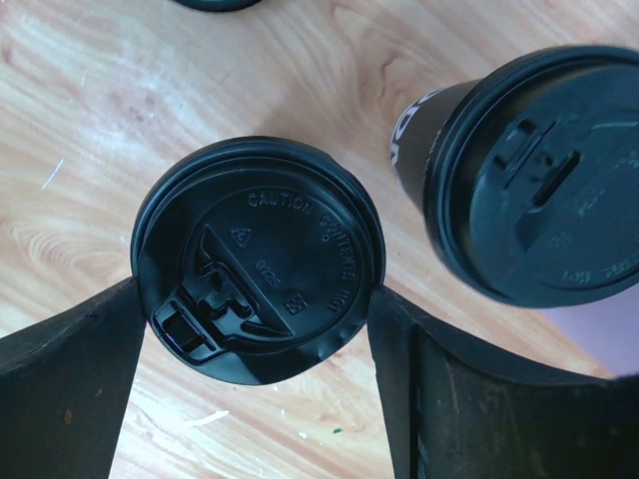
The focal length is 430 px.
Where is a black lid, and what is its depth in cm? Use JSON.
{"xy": [260, 254], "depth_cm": 14.0}
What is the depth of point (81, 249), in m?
0.27
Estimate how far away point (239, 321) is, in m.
0.15
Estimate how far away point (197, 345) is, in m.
0.15
